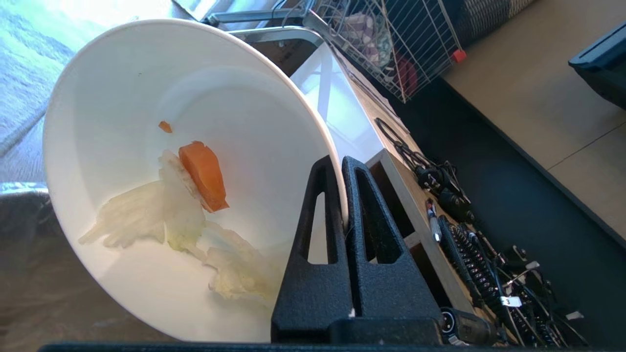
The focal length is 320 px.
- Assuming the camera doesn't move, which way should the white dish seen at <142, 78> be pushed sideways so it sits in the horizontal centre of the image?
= right
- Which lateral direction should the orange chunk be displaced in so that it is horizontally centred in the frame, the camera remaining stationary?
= right
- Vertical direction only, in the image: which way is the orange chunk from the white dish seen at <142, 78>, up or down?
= down
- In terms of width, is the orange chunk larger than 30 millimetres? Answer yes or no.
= No
